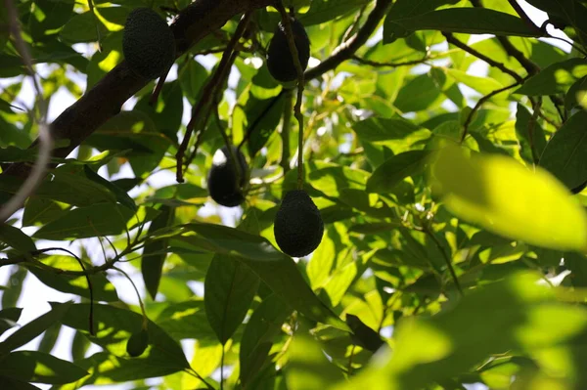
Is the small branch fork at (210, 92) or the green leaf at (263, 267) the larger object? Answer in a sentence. The small branch fork comes out bigger.
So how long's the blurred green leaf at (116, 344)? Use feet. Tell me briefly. 0.7 feet end to end.
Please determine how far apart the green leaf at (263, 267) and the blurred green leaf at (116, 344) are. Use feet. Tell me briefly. Approximately 1.2 feet.
